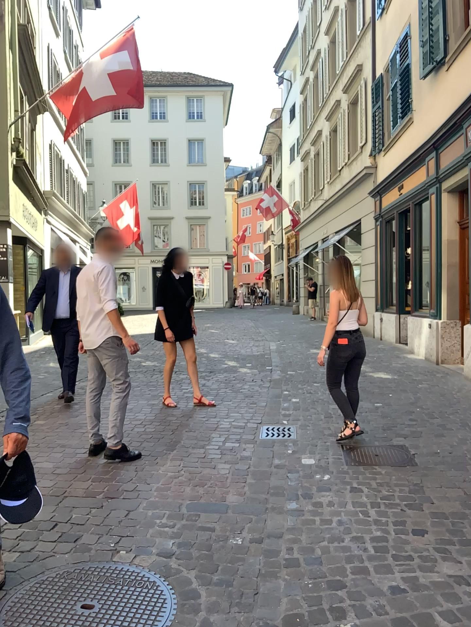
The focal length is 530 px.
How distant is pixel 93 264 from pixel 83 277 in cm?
12

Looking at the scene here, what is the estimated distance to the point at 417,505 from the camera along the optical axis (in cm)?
310

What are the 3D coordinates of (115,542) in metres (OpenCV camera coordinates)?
(-0.62, 1.18, 2.72)

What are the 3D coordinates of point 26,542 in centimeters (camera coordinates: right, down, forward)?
(-107, 118, 271)

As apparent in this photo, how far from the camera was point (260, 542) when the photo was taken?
8.92ft

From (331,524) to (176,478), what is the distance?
116 cm

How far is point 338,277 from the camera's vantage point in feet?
14.3

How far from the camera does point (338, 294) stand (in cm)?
440

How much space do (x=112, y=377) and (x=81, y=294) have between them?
0.67 m

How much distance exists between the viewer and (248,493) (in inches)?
132

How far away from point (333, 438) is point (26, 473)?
3103 millimetres

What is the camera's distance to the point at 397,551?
2572 millimetres

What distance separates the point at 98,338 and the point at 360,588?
253cm

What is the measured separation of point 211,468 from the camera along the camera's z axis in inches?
149

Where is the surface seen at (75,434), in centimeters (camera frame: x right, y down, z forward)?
(-139, 105, 461)

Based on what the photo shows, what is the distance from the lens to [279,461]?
155 inches

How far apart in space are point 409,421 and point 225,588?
2.93m

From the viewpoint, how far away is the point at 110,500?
3237 millimetres
